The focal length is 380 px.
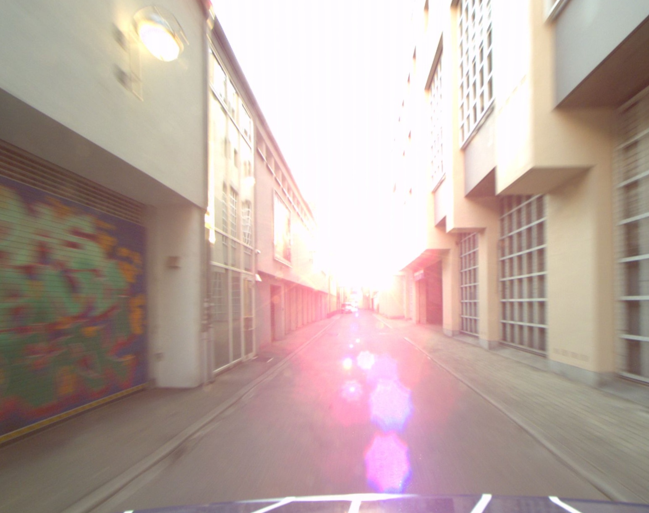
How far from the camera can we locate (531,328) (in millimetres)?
8698

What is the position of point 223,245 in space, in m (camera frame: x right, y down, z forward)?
(-2.24, -0.20, 9.05)

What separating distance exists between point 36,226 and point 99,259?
3.66ft

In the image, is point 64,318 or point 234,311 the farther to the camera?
point 234,311

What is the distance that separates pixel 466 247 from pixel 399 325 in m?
11.4

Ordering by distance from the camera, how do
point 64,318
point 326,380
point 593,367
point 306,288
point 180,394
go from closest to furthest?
point 64,318 < point 593,367 < point 180,394 < point 326,380 < point 306,288

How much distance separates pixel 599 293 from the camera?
5717 millimetres

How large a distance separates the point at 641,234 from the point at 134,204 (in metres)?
8.02

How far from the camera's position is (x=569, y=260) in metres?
6.55

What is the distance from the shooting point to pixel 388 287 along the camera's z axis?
116ft

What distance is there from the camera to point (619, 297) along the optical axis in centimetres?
567

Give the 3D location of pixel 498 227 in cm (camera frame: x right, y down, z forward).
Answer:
(517, -83, 1105)

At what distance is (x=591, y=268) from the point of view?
588 cm

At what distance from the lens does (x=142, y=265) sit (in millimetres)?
7259

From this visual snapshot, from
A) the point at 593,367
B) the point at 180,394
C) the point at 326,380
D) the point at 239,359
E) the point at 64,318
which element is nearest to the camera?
the point at 64,318

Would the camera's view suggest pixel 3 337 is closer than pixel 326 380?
Yes

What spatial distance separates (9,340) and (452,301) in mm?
13916

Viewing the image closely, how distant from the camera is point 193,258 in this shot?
292 inches

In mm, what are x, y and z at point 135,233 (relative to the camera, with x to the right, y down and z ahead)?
(-3240, -346, 7107)

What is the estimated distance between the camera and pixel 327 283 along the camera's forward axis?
38.5m

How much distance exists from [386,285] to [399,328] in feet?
59.2

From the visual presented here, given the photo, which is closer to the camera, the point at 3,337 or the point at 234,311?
the point at 3,337

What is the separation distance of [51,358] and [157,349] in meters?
2.20
